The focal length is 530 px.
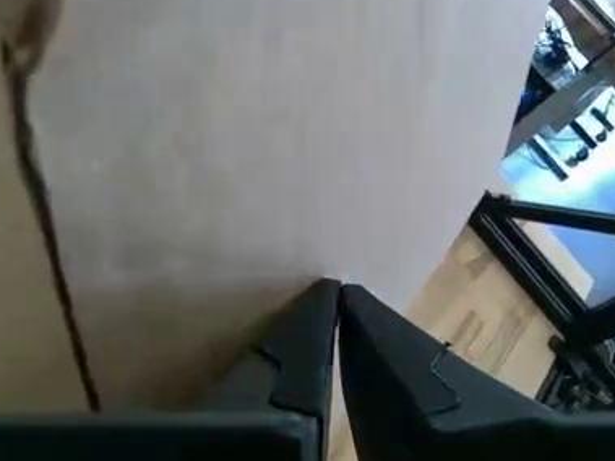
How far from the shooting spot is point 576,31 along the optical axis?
196.3 cm

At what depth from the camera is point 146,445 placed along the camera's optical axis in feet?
0.11

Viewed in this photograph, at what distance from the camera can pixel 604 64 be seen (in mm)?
1890

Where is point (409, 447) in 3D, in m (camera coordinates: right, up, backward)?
(0.012, -0.026, -0.063)

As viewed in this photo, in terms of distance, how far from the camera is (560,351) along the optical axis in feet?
2.28

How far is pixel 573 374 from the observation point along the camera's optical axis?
686 millimetres

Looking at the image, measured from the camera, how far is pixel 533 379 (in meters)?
0.64

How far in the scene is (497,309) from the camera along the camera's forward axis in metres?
0.68

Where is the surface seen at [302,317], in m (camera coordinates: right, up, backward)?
(-0.001, -0.014, -0.087)

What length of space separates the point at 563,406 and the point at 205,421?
765 millimetres

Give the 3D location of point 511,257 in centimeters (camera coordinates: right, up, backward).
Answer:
(28.0, -3.7, -73.2)

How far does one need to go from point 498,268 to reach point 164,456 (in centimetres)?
74.6

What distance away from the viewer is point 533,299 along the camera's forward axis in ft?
2.39

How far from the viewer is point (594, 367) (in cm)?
70.4

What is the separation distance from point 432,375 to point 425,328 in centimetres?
54.0

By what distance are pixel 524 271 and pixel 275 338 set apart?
0.72 m
